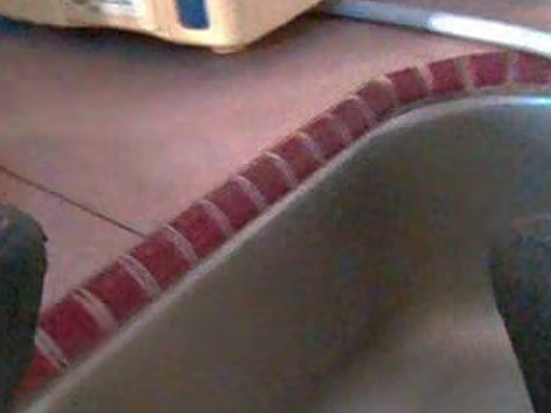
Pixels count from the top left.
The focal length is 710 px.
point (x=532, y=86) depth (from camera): 30.9 centimeters.
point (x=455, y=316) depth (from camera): 34.8 centimeters.
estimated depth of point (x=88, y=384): 20.8 centimeters.
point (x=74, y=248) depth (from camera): 23.8 centimeters.
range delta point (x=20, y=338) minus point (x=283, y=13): -24.6 centimeters.
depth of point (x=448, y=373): 34.5 centimeters.
